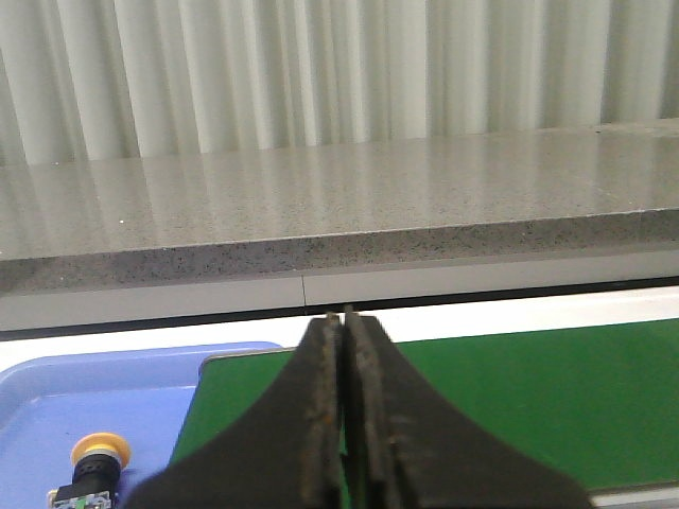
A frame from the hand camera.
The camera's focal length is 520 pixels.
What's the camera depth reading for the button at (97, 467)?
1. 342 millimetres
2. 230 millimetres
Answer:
1.
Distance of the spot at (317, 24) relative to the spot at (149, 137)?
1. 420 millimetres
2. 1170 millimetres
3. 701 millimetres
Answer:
1.
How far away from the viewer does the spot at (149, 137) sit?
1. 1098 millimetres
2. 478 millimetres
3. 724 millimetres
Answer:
1.
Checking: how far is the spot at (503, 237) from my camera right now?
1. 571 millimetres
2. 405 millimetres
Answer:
1.
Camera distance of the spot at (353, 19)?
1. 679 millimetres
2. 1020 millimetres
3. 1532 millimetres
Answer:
2.
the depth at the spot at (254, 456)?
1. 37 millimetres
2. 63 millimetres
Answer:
2.
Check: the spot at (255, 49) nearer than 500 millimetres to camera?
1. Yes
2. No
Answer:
2.
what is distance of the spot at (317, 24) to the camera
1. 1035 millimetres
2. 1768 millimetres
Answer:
1.
